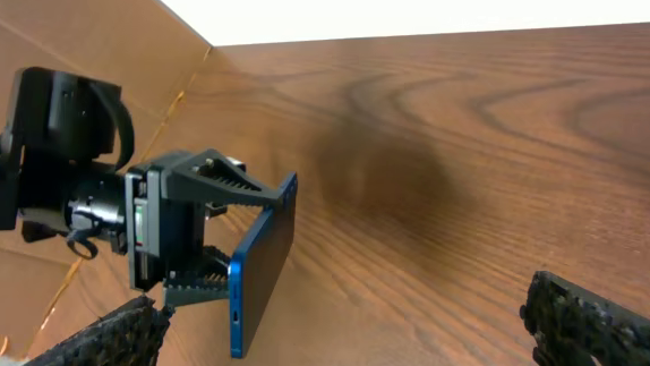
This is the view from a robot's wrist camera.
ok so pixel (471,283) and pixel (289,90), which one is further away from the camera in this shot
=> pixel (289,90)
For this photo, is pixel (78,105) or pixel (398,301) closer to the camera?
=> pixel (78,105)
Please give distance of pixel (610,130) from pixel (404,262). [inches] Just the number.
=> 8.5
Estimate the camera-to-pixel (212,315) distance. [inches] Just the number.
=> 19.6
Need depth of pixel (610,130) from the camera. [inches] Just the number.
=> 12.2
